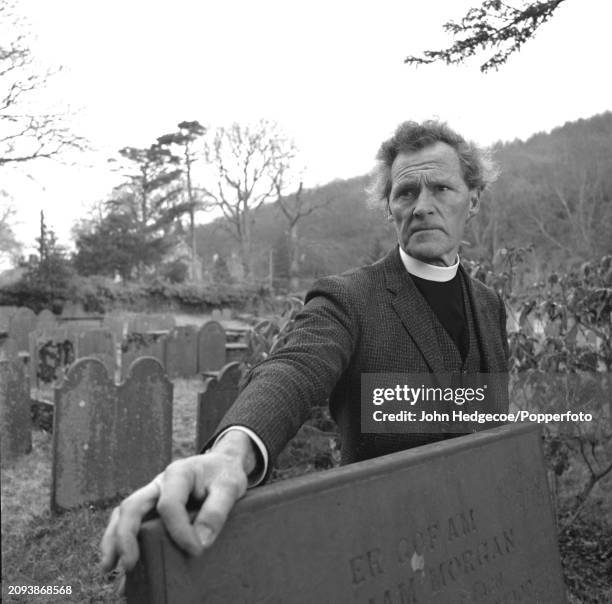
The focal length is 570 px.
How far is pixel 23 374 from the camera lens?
17.0 feet

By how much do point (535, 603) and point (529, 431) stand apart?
1.26 feet

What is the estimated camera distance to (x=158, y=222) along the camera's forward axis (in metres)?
29.9

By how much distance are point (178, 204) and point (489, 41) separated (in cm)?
2822

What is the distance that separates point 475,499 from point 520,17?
2.92m

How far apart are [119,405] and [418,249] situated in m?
3.47

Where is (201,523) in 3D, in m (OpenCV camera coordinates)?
(-0.15, 0.31, 0.80)

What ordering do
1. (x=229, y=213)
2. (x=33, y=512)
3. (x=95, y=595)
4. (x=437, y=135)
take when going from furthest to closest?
(x=229, y=213) → (x=33, y=512) → (x=95, y=595) → (x=437, y=135)

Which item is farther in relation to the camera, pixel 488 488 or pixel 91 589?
pixel 91 589

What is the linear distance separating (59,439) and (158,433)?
828 mm

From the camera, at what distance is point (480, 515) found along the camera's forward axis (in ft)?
3.99

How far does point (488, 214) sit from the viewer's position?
1758 cm

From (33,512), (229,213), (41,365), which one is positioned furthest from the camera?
(229,213)

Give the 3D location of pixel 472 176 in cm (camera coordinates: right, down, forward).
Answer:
(52, -39, 178)

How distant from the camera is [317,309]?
4.65 ft

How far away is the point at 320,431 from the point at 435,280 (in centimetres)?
278

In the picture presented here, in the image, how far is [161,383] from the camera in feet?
15.5

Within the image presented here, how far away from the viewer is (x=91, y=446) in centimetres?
427

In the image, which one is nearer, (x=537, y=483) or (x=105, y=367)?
(x=537, y=483)

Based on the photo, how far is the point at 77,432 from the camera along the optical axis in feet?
13.8

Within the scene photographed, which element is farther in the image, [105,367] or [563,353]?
[105,367]

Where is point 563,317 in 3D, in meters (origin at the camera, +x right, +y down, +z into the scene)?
(1.59, 0.10, 3.51)

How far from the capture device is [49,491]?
4477 mm
